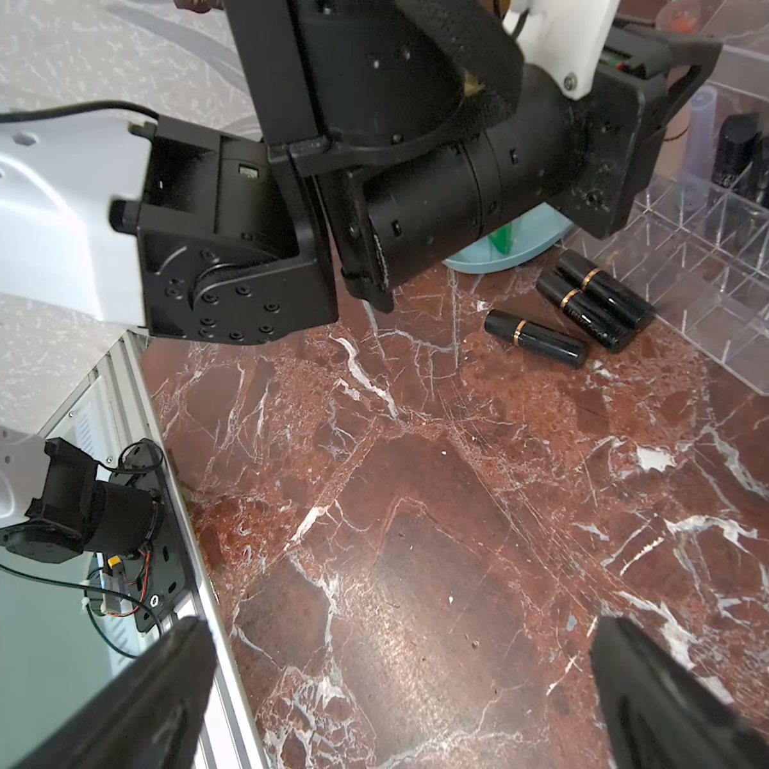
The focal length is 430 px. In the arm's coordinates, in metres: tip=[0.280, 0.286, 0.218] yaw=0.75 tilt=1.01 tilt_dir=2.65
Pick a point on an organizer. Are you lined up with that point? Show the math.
Organizer: pixel (763, 289)
Where the gripper would land if lowered vertically: (562, 625)
Offset right in the picture ~ 0.151 m
Offset up in the picture ~ 0.180 m
Picture right, in the arm's axes = (cos(yaw), sin(yaw)) = (cos(0.75), sin(0.75)) = (0.732, 0.682)
Picture up, in the arm's axes = (-sin(yaw), cos(yaw)) = (-0.682, 0.732)
Move = offset right * picture right + offset up * picture up = 0.151 * (0.732, 0.682) + 0.180 * (-0.682, 0.732) = (-0.012, 0.235) m
New position = tip + move = (0.280, 0.286) + (-0.012, 0.235) = (0.268, 0.521) m
Distance to move = sqrt((-0.012)**2 + 0.235**2) = 0.235 m
Lined up (within 0.02 m)? 0.235 >= 0.02, so no
